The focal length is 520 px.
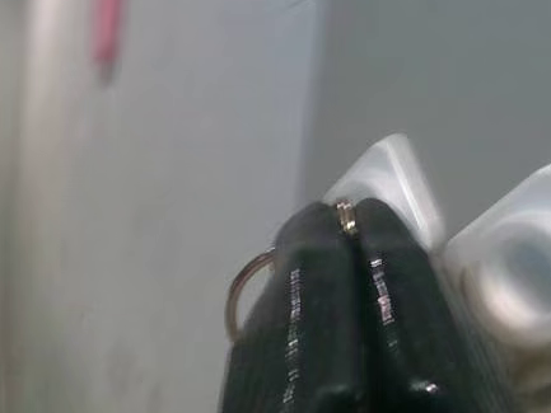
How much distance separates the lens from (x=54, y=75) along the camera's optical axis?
828mm

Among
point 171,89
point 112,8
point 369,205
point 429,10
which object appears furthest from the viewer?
point 112,8

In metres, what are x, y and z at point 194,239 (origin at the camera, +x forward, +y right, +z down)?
(0.304, -0.047, 0.019)

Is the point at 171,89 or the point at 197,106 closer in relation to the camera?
the point at 197,106

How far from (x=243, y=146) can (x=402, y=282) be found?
0.20 meters

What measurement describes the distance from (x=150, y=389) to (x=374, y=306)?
32.5cm

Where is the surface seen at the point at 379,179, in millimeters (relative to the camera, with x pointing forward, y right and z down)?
(161, 33, -8)

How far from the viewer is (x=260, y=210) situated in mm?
237

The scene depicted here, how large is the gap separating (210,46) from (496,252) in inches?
9.13

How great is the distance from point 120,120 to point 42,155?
483mm

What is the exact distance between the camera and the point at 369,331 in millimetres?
64

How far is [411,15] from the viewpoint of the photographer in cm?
16.0

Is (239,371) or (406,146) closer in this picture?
(239,371)

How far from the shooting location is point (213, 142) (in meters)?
0.29

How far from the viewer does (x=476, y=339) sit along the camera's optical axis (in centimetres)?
6.2

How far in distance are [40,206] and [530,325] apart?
0.89m

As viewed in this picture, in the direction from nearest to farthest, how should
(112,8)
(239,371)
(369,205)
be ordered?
1. (239,371)
2. (369,205)
3. (112,8)

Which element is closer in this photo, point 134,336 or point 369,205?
point 369,205

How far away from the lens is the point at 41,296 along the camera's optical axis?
84.1 centimetres

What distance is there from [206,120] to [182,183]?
4.9 centimetres

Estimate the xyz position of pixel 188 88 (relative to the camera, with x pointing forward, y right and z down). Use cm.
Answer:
(33.1, -5.5, -7.6)

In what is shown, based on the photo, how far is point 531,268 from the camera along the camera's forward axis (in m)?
0.11

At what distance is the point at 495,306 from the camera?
0.391 feet
